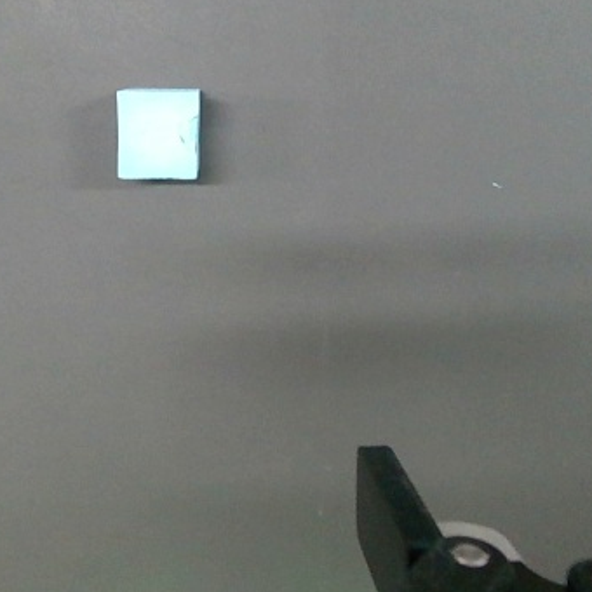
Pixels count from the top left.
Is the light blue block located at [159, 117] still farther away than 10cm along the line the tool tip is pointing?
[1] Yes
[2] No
1
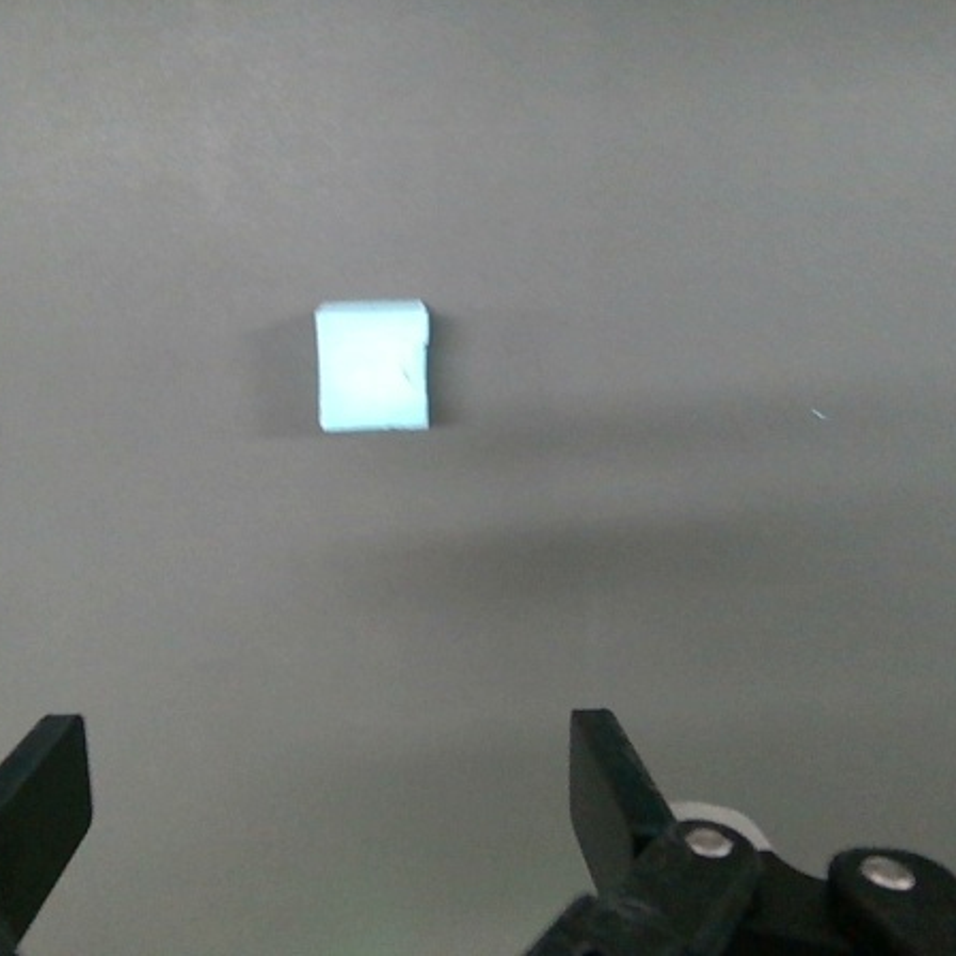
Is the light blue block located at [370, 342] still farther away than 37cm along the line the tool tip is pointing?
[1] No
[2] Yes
1
